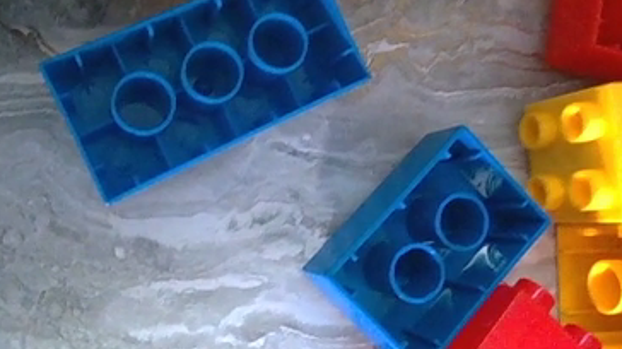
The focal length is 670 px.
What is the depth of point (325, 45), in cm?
15.2
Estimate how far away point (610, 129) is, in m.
0.152
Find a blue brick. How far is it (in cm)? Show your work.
Location: (438, 235)
Endpoints: (358, 325), (503, 169)
Apparent span = √((503 - 358)² + (325 - 169)²) = 213 px
True span ≈ 4.9 cm
Depth = focal length × true span / apparent span = 670 × 4.9 / 213 = 15.4 cm
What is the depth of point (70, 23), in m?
0.159
